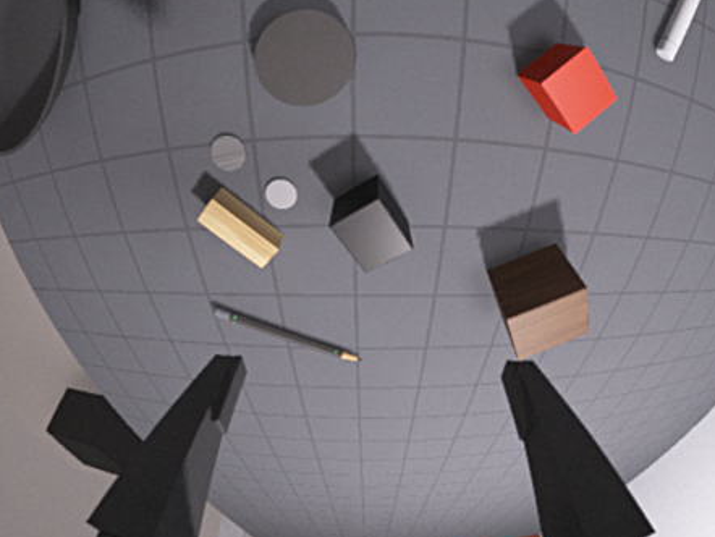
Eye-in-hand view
depth from camera for the cap @ (304, 57)
Report lengths in cm. Use a full sentence. The cap @ (304, 57) sits 15.3 cm from the camera.
Estimate the distance from the camera to the spot at (78, 342). Report lengths in cm. Use a full sentence. The spot at (78, 342) is at a depth of 31.4 cm.
Is the pencil @ (282, 334) less than 50 cm away from where the picture was taken? yes
Need to know the nearer one: the spot at (290, 366) or the spot at (44, 157). Use a full sentence. Between the spot at (290, 366) and the spot at (44, 157), the one more in the foreground is the spot at (44, 157).
Could you check if the block @ (371, 224) is closer to the camera than 33 cm? yes
Determine whether the coin @ (282, 193) is positioned farther from the camera than the spot at (206, 49). yes
Report the depth value at the spot at (444, 481). Report lengths in cm. Use a full sentence. Looking through the camera, the spot at (444, 481) is about 48.8 cm away.
What's the depth to the spot at (178, 219) in cm? Use a full sentence. The range from the camera to the spot at (178, 219) is 22.5 cm.
